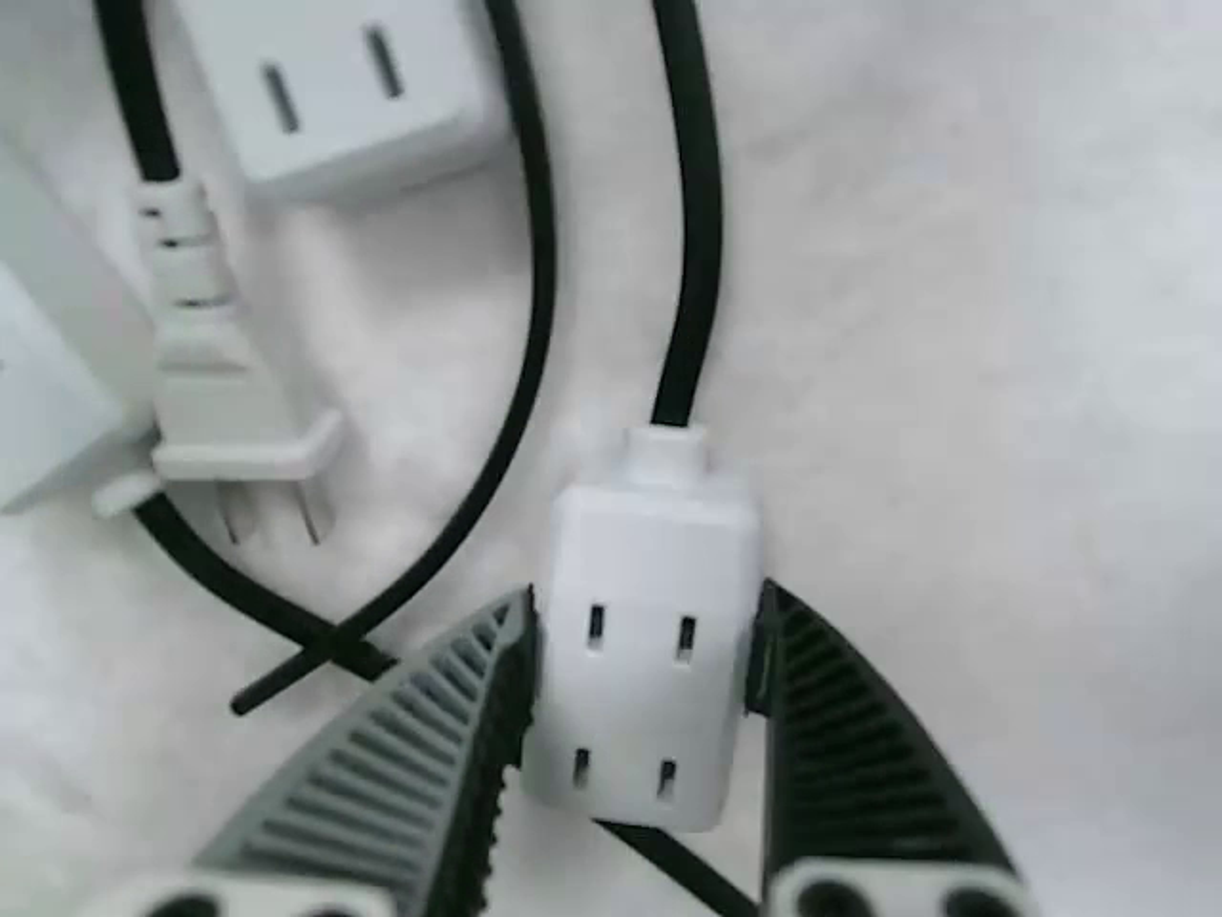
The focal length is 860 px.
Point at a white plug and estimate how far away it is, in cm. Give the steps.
Location: (652, 600)
Opposite edges: (620, 820), (674, 430)
Size in the image = √((674 − 620)² + (820 − 430)²) = 394 px
Real size ≈ 5.2 cm
Depth = focal length × real size / size in the image = 860 × 5.2 / 394 = 11.4 cm
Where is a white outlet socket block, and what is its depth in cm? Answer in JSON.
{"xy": [73, 329], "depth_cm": 10.9}
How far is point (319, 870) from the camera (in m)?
0.08
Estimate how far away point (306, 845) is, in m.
0.08
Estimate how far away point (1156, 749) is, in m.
0.14
